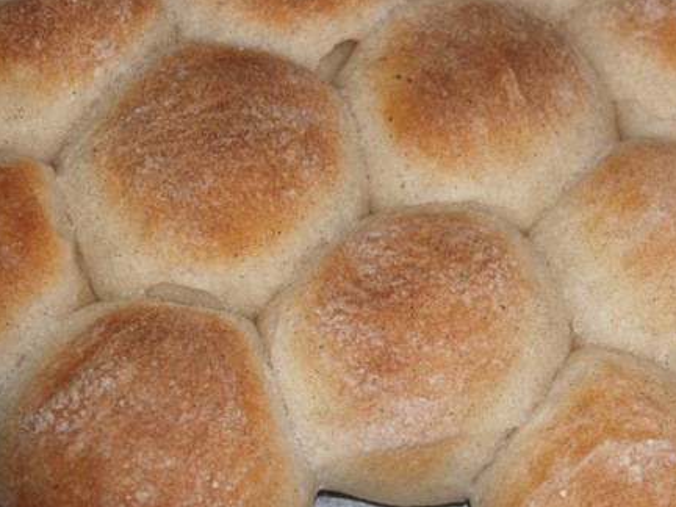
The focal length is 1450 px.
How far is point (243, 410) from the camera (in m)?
0.319
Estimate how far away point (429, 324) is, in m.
0.326
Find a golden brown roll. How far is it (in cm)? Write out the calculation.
Position in the image: (213, 176)
Endpoints: (75, 219), (354, 132)
Size in pixels = sqrt((354 - 75)**2 + (219 - 132)**2) = 292 px
Real size ~ 6.8 cm
Distance = focal length * real size / size in pixels = 1450 * 6.8 / 292 = 33.8 cm
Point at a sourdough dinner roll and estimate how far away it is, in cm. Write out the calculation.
Position in the image: (417, 351)
Endpoints: (320, 479), (510, 226)
Size in pixels = sqrt((510 - 320)**2 + (479 - 226)**2) = 316 px
Real size ~ 7.2 cm
Distance = focal length * real size / size in pixels = 1450 * 7.2 / 316 = 33.0 cm
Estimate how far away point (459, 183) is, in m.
0.350
